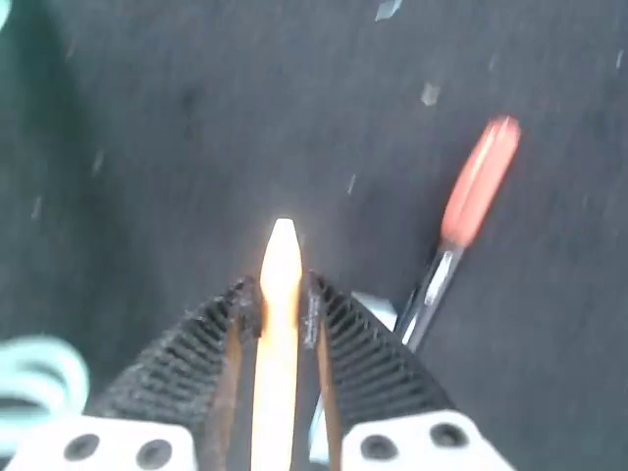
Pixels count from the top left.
### Where along the depth axis is the red-capped pen at pixel x=476, y=187, counting from the camera?
149 mm

### Looking at this photo, what's the depth of the yellow pencil at pixel x=279, y=265?
131 mm

### Give the depth of the mint strap at pixel x=34, y=382 relative to the camera.
169 mm

### Camera-to-point at x=570, y=274 range?
163 mm

### how far away is the point at x=372, y=68 from the camera in this shot
146 mm

### does the point at x=364, y=249 sit further than 100 mm away from the lens
(Y/N)
Y

### Estimate the camera's range to the point at x=287, y=180.
154 mm

